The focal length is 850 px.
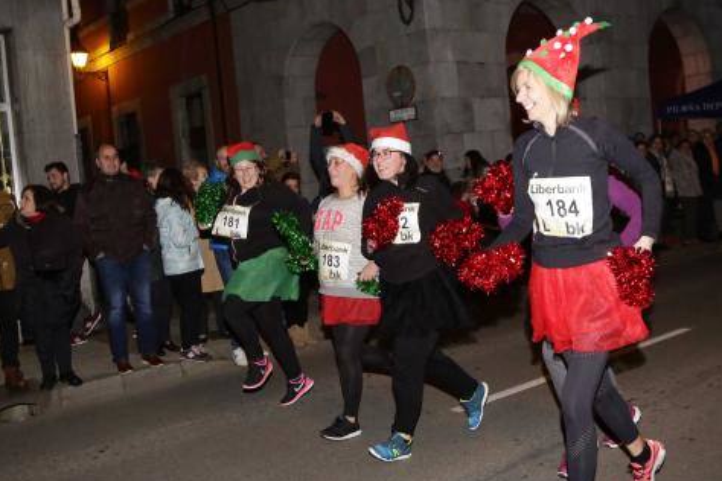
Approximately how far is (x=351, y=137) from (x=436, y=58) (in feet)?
26.5

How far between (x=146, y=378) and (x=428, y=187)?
422 cm

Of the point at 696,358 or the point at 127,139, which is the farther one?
the point at 127,139

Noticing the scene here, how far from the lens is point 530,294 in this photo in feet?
13.3

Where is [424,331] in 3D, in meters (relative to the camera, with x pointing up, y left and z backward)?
(-0.52, -0.36, -4.84)

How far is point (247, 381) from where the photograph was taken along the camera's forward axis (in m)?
7.02

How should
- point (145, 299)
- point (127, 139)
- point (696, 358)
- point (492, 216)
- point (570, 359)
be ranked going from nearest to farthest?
point (570, 359) → point (696, 358) → point (145, 299) → point (492, 216) → point (127, 139)

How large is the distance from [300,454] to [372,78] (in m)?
10.5

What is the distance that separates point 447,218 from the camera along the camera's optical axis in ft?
16.0

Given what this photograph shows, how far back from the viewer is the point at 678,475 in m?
4.38

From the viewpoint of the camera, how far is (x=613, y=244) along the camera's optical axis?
384 cm

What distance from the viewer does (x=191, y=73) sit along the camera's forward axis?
1976 cm

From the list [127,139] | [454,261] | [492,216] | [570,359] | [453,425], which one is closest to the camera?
[570,359]

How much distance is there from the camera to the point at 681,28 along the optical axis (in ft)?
64.3

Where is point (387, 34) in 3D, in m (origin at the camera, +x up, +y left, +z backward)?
(3.56, -0.46, -14.52)

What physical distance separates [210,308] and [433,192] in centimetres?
550

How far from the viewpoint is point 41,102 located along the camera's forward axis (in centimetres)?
1107

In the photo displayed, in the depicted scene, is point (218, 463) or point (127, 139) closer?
point (218, 463)

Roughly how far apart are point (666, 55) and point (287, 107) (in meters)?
9.57

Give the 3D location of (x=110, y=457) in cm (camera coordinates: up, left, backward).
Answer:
(-145, 167, -567)

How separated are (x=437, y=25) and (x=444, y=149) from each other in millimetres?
2072

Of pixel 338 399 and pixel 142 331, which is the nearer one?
pixel 338 399

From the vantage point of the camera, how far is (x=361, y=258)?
5246mm
